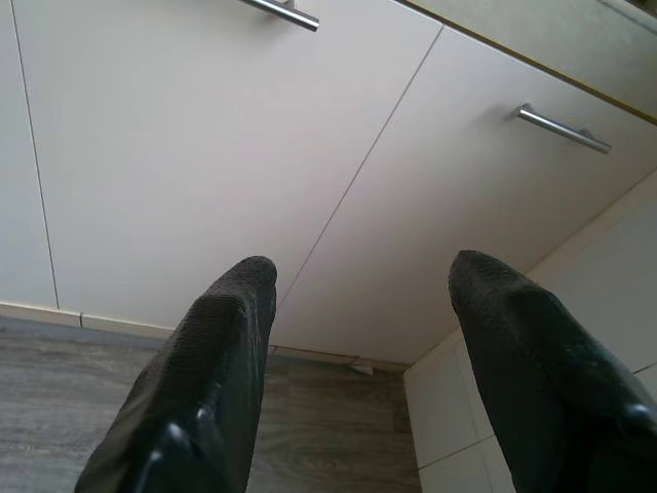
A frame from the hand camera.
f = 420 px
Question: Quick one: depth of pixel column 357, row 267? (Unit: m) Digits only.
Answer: 0.702

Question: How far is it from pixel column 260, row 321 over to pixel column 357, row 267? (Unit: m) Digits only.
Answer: 0.626

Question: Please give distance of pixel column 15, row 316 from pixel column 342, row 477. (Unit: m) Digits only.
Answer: 0.700

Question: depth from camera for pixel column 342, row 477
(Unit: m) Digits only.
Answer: 0.830

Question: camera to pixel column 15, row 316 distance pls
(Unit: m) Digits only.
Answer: 0.772

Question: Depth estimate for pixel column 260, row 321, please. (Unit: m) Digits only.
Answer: 0.080

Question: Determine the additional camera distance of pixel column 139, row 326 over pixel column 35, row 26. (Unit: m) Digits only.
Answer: 0.423

